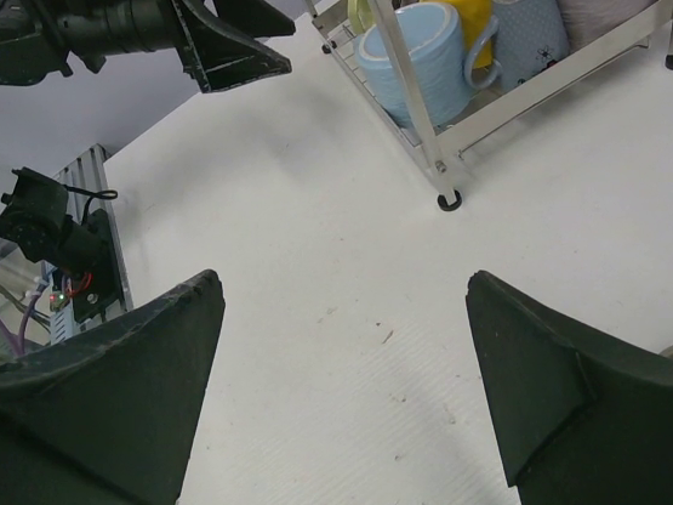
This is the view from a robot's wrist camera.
For the cup to line up with the gripper, a person would need to move it in this view to the left.
Considering only the image's vertical axis, the way the cup lies from the rack @ x=491, y=108 is up.
Direction to move the gripper sideways, away from the rack @ x=491, y=108: left.
